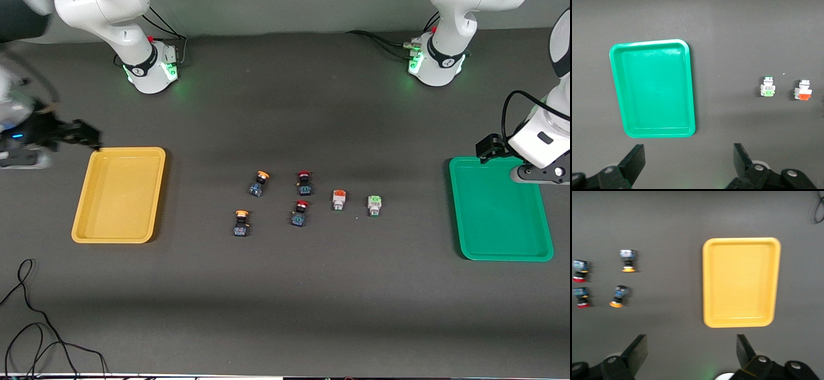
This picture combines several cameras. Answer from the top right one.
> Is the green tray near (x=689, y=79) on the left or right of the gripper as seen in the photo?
left
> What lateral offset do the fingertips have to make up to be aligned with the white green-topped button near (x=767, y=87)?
225 millimeters right
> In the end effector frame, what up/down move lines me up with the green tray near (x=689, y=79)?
86 millimeters up
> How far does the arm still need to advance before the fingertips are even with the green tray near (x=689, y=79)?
335 millimeters
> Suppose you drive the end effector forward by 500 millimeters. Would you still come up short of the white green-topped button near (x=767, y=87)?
no
